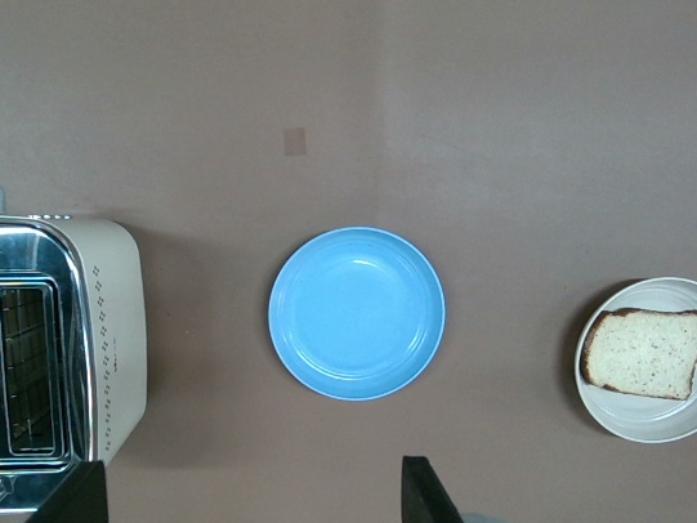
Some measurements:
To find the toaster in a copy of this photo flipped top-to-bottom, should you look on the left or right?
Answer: left
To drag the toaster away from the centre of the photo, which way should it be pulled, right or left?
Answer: left
